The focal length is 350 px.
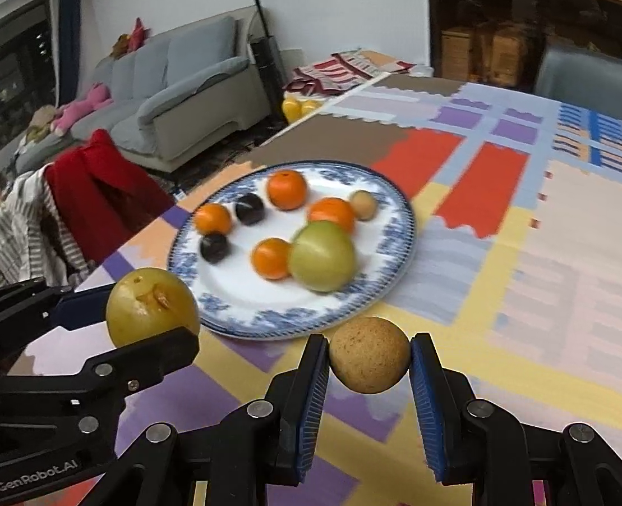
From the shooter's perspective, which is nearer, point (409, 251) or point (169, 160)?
point (409, 251)

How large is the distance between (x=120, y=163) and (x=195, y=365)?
1.337 feet

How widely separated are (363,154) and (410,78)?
340 millimetres

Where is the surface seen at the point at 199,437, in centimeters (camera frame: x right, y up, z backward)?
(-3.1, -4.8, -7.9)

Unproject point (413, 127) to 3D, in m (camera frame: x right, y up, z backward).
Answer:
(0.134, 0.170, -0.433)

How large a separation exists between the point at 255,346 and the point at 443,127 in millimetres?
370

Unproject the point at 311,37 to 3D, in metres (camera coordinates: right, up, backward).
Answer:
(-0.046, 1.213, -1.698)

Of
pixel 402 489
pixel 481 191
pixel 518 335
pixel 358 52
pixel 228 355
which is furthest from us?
pixel 358 52

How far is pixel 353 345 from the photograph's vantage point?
0.11 metres

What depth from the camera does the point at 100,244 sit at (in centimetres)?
50.5

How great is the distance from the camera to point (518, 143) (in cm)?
36.7

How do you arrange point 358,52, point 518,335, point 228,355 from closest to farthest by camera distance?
1. point 518,335
2. point 228,355
3. point 358,52

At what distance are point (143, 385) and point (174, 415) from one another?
0.341 ft

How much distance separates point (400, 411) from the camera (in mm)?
180

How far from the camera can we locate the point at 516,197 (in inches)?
11.51

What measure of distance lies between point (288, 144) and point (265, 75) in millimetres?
1636

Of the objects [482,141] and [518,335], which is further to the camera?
[482,141]

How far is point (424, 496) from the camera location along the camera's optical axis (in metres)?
0.14

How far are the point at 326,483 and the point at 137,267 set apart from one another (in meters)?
0.27

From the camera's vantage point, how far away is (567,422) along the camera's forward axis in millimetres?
143

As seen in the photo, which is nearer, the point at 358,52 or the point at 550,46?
the point at 550,46

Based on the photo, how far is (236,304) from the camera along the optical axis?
0.25 metres

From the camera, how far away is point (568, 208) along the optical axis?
0.27 metres
